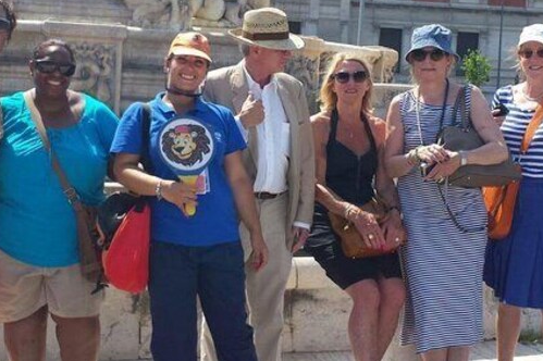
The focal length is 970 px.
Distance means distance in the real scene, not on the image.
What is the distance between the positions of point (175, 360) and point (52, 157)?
1.14 meters

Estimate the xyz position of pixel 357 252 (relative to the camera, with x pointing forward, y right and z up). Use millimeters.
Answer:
(5152, 457, -384)

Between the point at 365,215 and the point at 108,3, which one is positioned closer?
the point at 365,215

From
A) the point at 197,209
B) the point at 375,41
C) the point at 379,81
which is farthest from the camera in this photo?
the point at 375,41

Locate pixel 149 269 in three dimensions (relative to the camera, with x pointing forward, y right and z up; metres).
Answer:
(4.75, -0.59, -0.43)

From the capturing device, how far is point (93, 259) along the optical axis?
187 inches

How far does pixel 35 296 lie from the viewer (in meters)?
4.83

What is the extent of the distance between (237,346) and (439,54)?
1.87 meters

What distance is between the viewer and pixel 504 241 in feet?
18.0

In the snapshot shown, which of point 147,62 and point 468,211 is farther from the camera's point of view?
point 147,62

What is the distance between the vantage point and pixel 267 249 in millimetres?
5116

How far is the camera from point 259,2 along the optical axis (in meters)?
13.9

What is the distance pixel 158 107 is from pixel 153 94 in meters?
7.61

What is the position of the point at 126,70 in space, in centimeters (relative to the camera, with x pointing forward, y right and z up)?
(1234, -183, 140)

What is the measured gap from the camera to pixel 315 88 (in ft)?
44.0

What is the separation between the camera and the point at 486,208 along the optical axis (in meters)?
5.36

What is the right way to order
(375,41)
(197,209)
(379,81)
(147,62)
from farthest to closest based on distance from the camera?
(375,41), (379,81), (147,62), (197,209)

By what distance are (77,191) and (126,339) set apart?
1.74 metres

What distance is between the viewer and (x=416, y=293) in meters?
5.26

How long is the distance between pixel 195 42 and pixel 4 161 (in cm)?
108

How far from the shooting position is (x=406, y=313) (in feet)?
17.8

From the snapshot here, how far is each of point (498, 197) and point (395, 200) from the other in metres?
0.58
